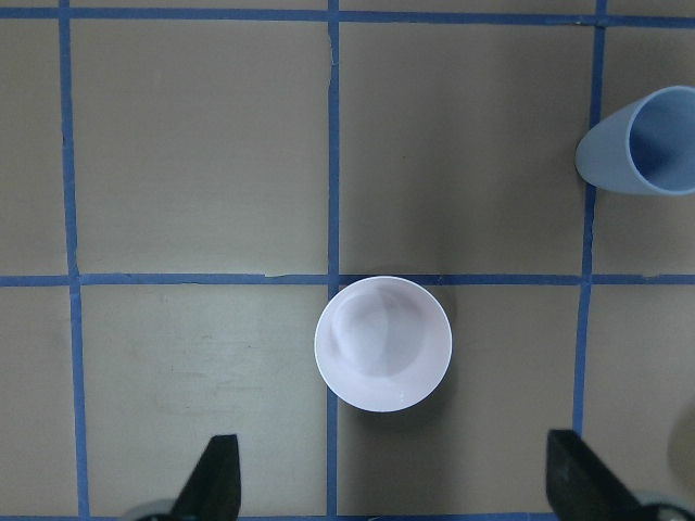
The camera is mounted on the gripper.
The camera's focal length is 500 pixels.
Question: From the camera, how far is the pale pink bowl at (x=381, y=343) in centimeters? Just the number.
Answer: 47.5

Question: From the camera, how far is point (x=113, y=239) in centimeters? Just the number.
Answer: 46.3

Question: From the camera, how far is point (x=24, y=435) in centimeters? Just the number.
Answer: 47.7

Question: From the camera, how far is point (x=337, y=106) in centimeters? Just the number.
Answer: 45.8

